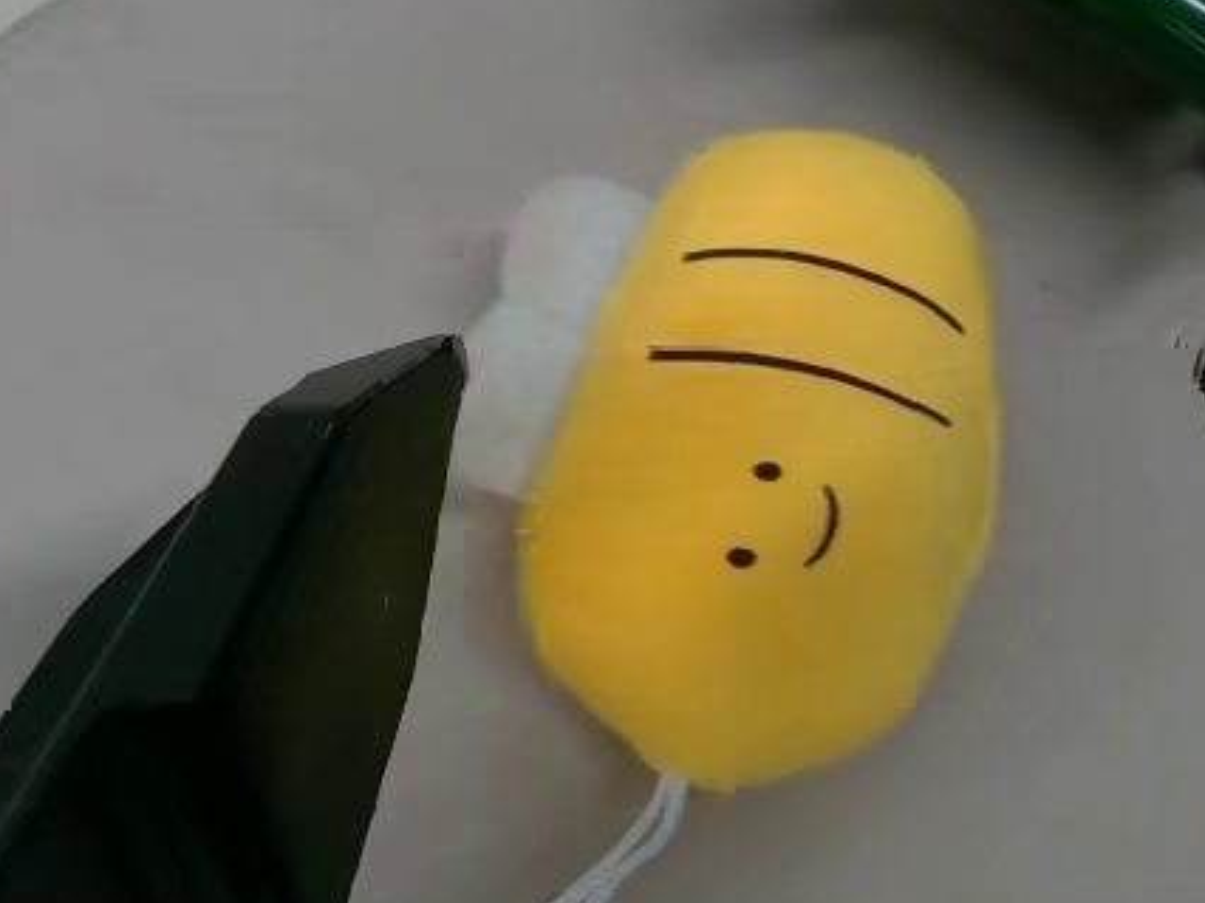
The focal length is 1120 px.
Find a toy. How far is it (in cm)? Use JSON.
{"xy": [762, 448], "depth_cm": 14.5}
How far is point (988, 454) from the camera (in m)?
0.168
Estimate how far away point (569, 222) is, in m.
0.175
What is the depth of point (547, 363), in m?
0.162
